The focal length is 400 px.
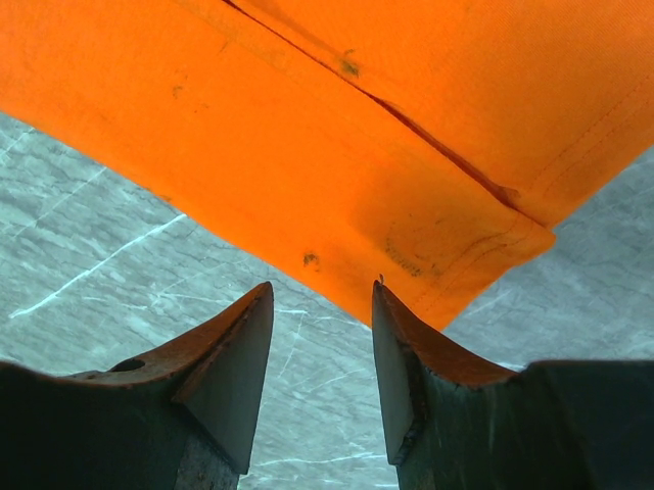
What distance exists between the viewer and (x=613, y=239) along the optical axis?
0.178 meters

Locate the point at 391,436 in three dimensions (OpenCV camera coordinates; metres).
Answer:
(0.014, 0.047, 0.096)

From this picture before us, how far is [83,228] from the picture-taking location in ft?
0.748

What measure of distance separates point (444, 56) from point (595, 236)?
0.106 metres

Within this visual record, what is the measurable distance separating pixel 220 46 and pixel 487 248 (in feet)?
0.466

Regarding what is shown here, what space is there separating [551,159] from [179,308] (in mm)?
219

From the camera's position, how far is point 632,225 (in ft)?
0.568

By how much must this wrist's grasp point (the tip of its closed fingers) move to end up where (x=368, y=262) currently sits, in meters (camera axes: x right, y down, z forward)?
(0.022, -0.009, 0.050)

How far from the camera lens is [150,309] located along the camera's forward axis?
25.7 centimetres

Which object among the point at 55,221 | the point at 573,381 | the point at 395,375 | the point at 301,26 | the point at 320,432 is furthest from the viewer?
the point at 320,432

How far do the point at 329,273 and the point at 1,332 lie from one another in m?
0.273

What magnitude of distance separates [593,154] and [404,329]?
114 millimetres

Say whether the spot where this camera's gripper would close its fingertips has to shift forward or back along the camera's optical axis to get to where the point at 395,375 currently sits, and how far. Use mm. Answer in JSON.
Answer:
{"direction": "back", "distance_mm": 61}

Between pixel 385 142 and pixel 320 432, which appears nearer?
pixel 385 142

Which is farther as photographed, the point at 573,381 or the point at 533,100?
the point at 533,100

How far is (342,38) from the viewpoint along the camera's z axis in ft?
0.478

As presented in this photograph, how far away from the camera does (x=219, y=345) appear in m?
0.088

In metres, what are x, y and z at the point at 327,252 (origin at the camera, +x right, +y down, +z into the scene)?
(-0.004, 0.005, 0.201)

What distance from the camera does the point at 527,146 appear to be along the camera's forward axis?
156mm

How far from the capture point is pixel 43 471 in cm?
4.0

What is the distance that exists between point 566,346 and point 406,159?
5.55 inches

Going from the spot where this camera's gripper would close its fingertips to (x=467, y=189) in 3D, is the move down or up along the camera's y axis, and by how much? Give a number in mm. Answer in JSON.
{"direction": "up", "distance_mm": 41}

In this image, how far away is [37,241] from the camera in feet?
0.788

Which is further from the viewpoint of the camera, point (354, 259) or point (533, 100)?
point (354, 259)

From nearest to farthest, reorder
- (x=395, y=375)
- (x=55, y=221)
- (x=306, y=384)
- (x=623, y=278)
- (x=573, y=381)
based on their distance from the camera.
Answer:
(x=573, y=381), (x=395, y=375), (x=623, y=278), (x=55, y=221), (x=306, y=384)

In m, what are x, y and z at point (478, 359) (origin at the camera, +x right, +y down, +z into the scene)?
(0.029, 0.023, 0.080)

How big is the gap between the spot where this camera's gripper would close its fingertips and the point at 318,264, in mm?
56
